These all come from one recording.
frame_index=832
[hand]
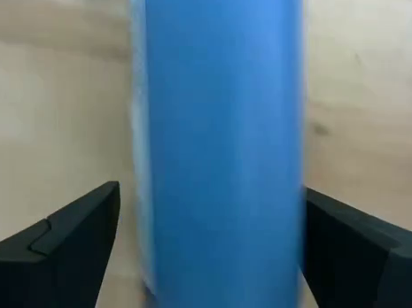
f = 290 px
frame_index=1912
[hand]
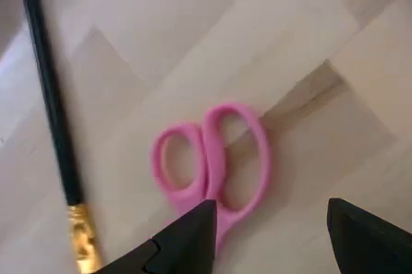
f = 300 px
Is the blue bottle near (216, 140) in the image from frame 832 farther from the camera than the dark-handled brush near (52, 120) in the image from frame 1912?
No
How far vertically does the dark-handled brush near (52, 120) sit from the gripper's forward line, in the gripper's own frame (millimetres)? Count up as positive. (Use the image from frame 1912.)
+20
